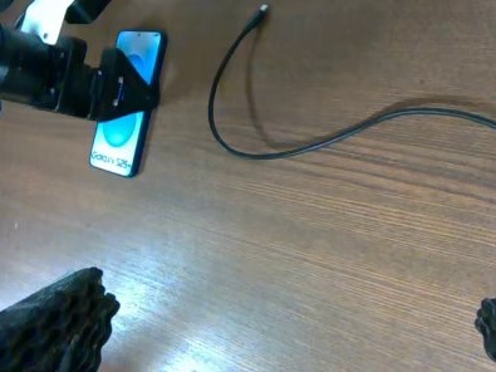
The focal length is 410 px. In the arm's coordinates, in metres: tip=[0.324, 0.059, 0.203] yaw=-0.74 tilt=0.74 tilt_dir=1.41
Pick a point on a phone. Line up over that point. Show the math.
Phone: pixel (118, 145)
Going straight down, the gripper lands at: (441, 241)
Gap right in the picture ≈ -0.327 m
Gap up in the picture ≈ 0.090 m
Picture right, in the arm's axes = (cos(yaw), sin(yaw)) = (cos(-0.74), sin(-0.74)) = (0.738, -0.674)
Picture up, in the arm's axes = (-sin(yaw), cos(yaw)) = (0.674, 0.738)
Move = gap right × picture right + gap up × picture up = -0.327 × (0.738, -0.674) + 0.090 × (0.674, 0.738) = (-0.181, 0.287) m
Goal = tip + move = (0.324, 0.059) + (-0.181, 0.287) = (0.143, 0.346) m
Distance to move = √((-0.181)² + 0.287²) = 0.339 m
Lined up before moving (within 0.02 m)? 0.339 ≥ 0.02, so no
